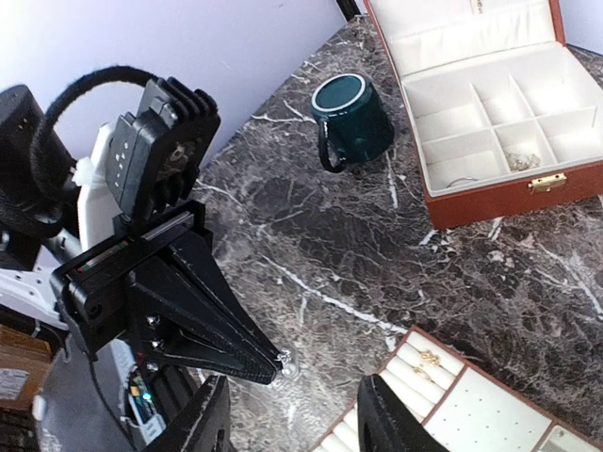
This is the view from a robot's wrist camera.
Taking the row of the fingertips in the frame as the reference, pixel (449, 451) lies below it.
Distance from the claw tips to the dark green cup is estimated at 0.32m.
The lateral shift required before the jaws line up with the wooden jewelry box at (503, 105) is 0.26m to the right.
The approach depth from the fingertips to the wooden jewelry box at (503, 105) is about 0.30m.
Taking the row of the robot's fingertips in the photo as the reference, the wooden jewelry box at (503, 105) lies above it.
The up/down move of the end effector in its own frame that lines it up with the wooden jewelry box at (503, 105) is 0.08m up.
